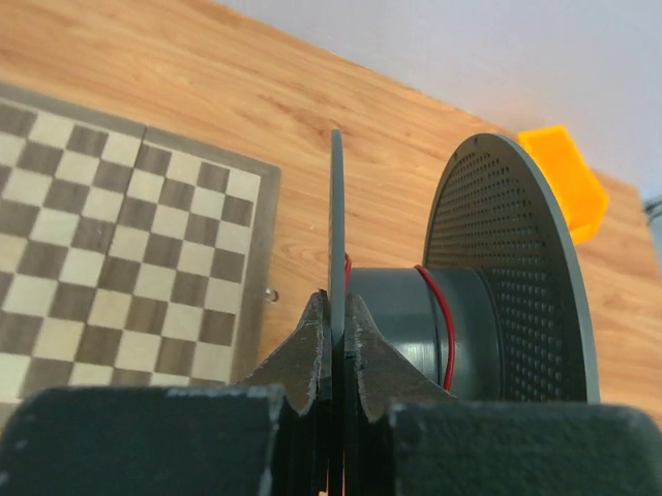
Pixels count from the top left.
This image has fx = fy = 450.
Question: distance from the surface at (x=493, y=394) to the surface at (x=163, y=357)?
Answer: Approximately 11.6 inches

Question: Relative to the camera, is the surface at (x=277, y=66) farther off than the surface at (x=91, y=165)? Return a boolean.
Answer: True

Question: Camera-wise, the surface at (x=493, y=394) or the surface at (x=163, y=357), which is closer?
Answer: The surface at (x=493, y=394)

Question: Give an estimate of the distance between the surface at (x=589, y=260) and the surface at (x=8, y=265).
Answer: Approximately 30.1 inches

Question: What's the range from the camera to the surface at (x=8, y=265)?
Answer: Approximately 13.9 inches

Question: How far are the surface at (x=91, y=165) and the surface at (x=525, y=208) from each other?
Answer: Approximately 15.5 inches

Question: Camera-to-surface at (x=525, y=208) range?
Answer: Approximately 5.7 inches

Question: Estimate depth: the surface at (x=589, y=260).
Answer: Approximately 28.2 inches

